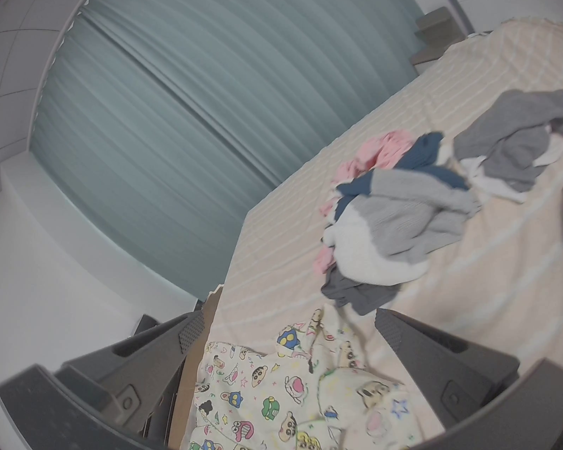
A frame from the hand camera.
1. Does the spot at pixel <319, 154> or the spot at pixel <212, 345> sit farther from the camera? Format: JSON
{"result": "spot at pixel <319, 154>"}
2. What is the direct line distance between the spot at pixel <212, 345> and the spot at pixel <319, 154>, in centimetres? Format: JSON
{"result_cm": 99.4}
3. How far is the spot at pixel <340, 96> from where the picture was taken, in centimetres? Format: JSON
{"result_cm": 98.8}
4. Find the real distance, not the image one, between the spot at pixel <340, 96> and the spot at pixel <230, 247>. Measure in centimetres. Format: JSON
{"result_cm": 150.0}
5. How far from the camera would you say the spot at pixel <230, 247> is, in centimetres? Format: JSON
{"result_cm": 166.0}
